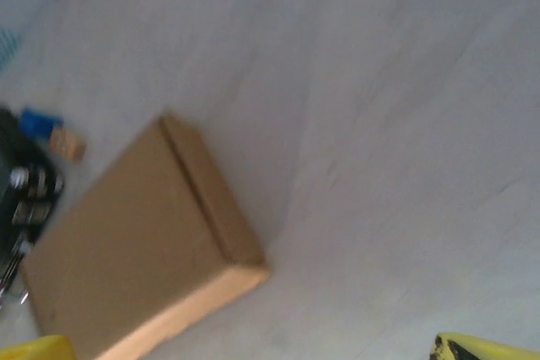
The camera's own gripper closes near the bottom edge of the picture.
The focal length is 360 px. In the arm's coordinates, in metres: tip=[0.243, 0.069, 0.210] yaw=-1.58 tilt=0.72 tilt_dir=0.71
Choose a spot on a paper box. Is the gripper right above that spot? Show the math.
Paper box: at (132, 254)
Going straight down, the gripper lands at: (386, 277)
Gap right in the image ≈ -0.210 m
Gap up in the image ≈ 0.019 m
Image right, in the arm's axes = (cos(yaw), sin(yaw)) = (cos(-1.58), sin(-1.58)) = (-0.009, -1.000)
Image up, in the arm's axes = (-sin(yaw), cos(yaw)) = (1.000, -0.009)
Move = gap right × image right + gap up × image up = -0.210 × (-0.009, -1.000) + 0.019 × (1.000, -0.009) = (0.021, 0.210) m
Target = tip + move = (0.243, 0.069) + (0.021, 0.210) = (0.264, 0.279) m
Length of the move = √(0.021² + 0.210²) = 0.211 m
Lined up (within 0.02 m)? 0.211 ≥ 0.02, so no
